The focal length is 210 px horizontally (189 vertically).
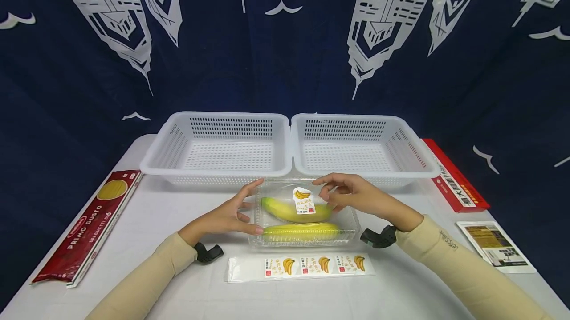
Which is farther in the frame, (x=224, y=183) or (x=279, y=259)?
(x=224, y=183)

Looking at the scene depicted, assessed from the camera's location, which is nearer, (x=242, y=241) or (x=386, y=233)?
(x=386, y=233)

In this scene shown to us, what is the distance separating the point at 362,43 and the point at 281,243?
51.7 centimetres

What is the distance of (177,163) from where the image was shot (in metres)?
0.602

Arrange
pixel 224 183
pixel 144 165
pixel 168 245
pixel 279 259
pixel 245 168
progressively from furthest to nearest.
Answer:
pixel 245 168
pixel 224 183
pixel 144 165
pixel 279 259
pixel 168 245

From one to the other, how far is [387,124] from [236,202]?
1.753ft

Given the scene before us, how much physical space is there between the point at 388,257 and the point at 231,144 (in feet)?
1.743

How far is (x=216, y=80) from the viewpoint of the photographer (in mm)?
570

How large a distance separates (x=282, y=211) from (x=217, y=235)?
0.510ft

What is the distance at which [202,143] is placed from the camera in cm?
67.8

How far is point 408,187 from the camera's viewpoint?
58.3 centimetres

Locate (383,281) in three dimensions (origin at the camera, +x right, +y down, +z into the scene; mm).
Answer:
(205, 265, 418)

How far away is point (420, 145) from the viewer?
57.6cm

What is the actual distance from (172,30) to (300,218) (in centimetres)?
52.9

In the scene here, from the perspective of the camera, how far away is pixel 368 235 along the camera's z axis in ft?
1.219

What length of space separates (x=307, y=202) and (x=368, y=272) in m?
0.190

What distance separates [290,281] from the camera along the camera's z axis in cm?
40.7

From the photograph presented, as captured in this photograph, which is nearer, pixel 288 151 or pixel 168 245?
pixel 168 245

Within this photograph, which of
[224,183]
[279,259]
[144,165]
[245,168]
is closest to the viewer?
[279,259]

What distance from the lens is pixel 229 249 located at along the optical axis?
455mm

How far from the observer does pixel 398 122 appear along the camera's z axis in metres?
0.647

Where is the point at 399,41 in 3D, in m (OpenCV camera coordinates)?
(0.267, -0.294, 0.471)

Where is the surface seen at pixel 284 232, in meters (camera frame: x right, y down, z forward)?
(0.010, 0.151, 0.403)
